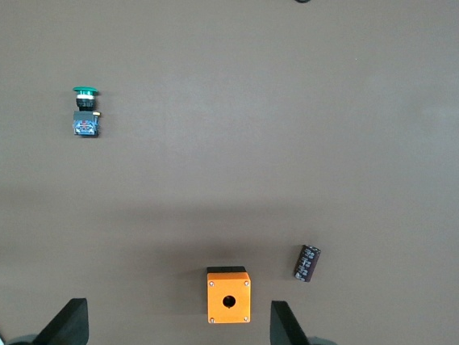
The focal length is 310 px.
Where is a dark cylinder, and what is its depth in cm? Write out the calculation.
Pixel: (307, 262)
Edges: (300, 279), (312, 247)
Apparent span = sqrt((312 - 300)**2 + (279 - 247)**2) = 34 px
Real span ~ 6.3 cm
Distance from the camera = focal length * real span / apparent span = 310 * 6.3 / 34 = 57.4 cm
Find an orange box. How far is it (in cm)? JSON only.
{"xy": [229, 296], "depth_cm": 54.1}
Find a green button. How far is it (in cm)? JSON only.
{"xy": [85, 110], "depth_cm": 51.7}
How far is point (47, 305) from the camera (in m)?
0.588
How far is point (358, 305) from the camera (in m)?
0.597
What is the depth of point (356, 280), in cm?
59.0
